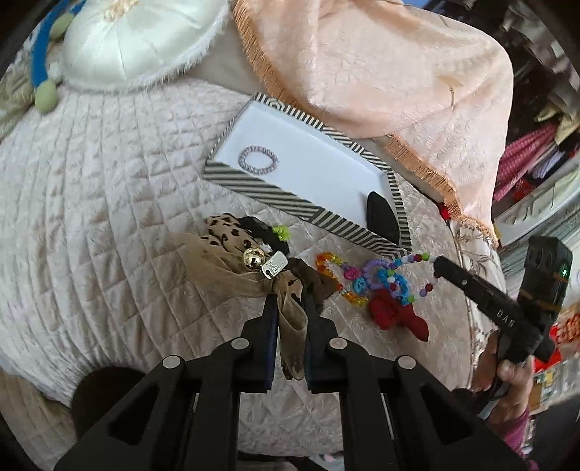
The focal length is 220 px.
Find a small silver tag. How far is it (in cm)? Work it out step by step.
Position in the image: (274, 265)
Opposite edges: (264, 274), (284, 255)
Apparent span = √((284 − 264)² + (274 − 255)²) = 28 px
Actual span ≈ 1.6 cm
Distance = focal length × actual span ÷ apparent span = 220 × 1.6 ÷ 28 = 12.6 cm
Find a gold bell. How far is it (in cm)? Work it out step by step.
Position in the image: (254, 257)
Opposite edges: (245, 266), (261, 249)
Apparent span = √((261 − 245)² + (266 − 249)²) = 23 px
Actual span ≈ 1.3 cm
Distance = focal length × actual span ÷ apparent span = 220 × 1.3 ÷ 23 = 12.4 cm
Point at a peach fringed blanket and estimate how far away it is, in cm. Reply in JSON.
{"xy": [409, 77], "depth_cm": 35.2}
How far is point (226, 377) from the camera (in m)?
0.060
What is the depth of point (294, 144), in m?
0.364
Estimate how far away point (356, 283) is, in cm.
27.9
